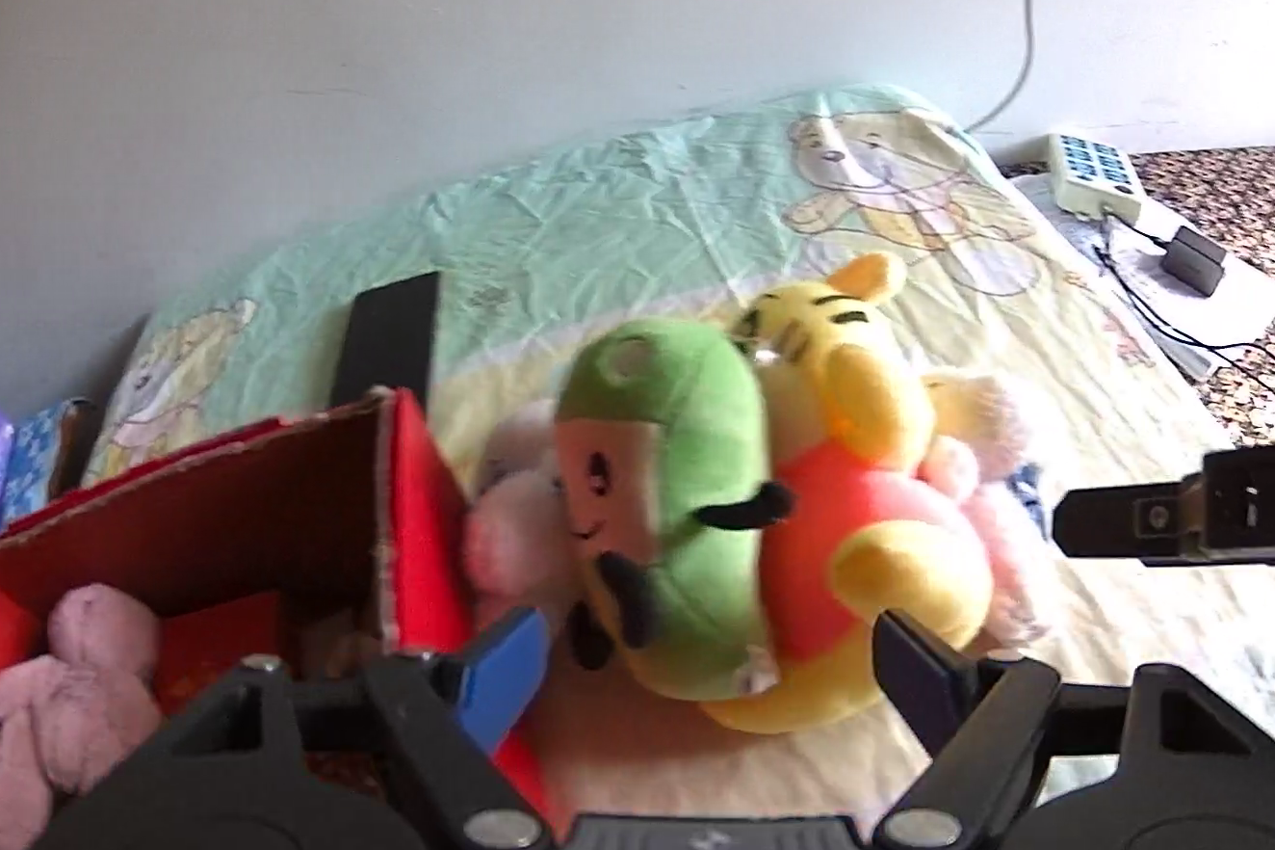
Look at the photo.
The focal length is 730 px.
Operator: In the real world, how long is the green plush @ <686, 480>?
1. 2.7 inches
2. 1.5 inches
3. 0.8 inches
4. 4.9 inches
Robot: 4
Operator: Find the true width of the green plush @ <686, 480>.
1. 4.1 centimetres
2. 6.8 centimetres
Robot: 2
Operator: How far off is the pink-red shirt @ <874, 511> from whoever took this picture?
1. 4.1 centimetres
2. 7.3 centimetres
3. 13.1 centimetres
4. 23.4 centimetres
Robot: 4
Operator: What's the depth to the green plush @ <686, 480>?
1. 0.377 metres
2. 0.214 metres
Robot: 2
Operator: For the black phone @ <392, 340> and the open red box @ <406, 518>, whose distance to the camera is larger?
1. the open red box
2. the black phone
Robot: 2
